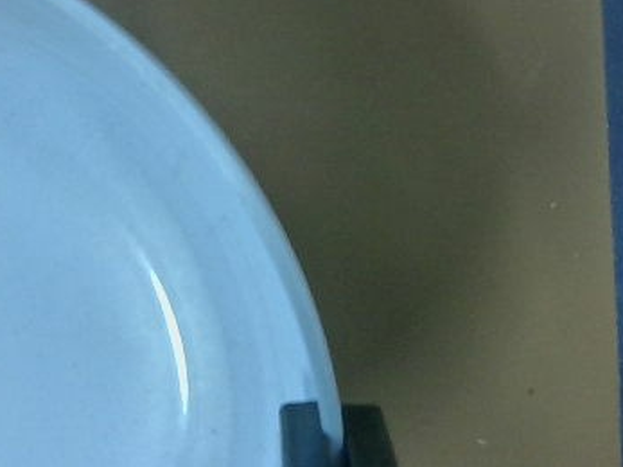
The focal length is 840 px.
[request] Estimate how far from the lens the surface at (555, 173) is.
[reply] Approx. 0.217 m
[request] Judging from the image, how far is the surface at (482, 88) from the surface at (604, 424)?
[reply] Approx. 0.101 m
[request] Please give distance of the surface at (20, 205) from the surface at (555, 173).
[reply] Approx. 0.131 m
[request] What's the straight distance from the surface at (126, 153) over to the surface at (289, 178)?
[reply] Approx. 0.058 m
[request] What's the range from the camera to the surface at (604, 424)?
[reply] Approx. 0.240 m
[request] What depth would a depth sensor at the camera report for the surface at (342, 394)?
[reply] Approx. 0.237 m
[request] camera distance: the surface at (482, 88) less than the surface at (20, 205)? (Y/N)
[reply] N
